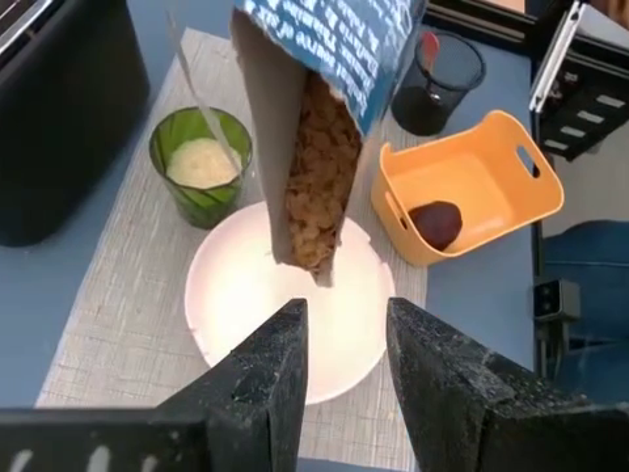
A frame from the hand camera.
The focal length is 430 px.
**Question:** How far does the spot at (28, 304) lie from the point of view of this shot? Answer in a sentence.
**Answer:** I'd say 41.0 cm.

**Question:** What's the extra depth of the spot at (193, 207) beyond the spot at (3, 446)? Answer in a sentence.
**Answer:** The spot at (193, 207) sits 37.6 cm further back.

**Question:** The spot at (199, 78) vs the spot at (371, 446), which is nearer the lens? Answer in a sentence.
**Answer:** Pretty sure it's the spot at (371, 446).

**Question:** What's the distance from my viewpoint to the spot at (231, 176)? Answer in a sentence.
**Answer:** I'd estimate 41.3 cm.

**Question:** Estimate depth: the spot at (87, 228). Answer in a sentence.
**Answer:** The depth is 45.1 cm.

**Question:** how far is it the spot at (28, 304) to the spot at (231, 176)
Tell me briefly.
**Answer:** Roughly 23.4 cm.

